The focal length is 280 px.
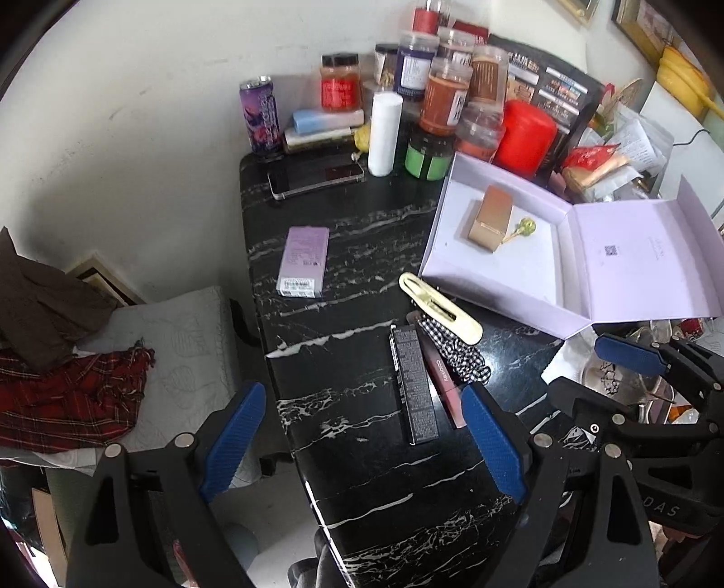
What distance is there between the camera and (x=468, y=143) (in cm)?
35.2

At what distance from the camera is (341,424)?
0.815 ft

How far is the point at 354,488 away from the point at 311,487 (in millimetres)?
41

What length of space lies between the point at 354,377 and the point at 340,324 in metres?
0.059

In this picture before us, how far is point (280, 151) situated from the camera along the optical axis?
42.3 cm

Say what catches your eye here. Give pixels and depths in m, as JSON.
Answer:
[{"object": "purple can", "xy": [260, 118], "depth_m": 0.348}]

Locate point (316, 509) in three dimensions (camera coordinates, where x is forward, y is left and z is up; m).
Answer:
(0.211, 0.042, -0.194)

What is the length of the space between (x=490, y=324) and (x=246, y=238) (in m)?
0.327

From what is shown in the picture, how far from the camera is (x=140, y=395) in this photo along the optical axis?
18.66 inches

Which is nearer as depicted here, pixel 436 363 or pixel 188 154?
pixel 436 363

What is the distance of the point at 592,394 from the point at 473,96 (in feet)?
1.343

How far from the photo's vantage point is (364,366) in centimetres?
27.4

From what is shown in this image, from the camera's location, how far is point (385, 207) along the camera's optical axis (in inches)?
14.63

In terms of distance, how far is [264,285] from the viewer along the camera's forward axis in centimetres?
30.9

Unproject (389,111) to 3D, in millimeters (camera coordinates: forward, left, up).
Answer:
(299, -37, 255)

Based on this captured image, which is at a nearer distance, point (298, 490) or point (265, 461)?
point (265, 461)

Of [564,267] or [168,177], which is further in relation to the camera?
[168,177]

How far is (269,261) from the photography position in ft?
1.062
